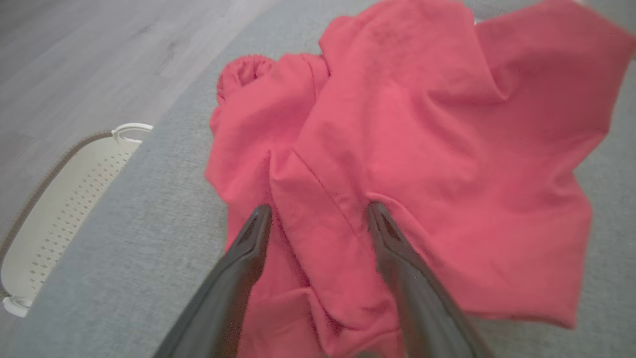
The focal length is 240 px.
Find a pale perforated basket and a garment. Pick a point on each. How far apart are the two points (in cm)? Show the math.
Pale perforated basket: at (60, 199), depth: about 41.5 cm
Garment: at (422, 158), depth: about 10.5 cm
Difference in the image plane: about 51.0 cm
Depth difference = 41.5 - 10.5 = 31.0 cm
Distance = sqrt(difference in the image plane^2 + depth difference^2) = sqrt(51.0^2 + 31.0^2) = 59.7 cm
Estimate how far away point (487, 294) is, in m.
0.081
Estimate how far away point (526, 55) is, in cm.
10.2
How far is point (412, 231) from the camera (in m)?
0.092
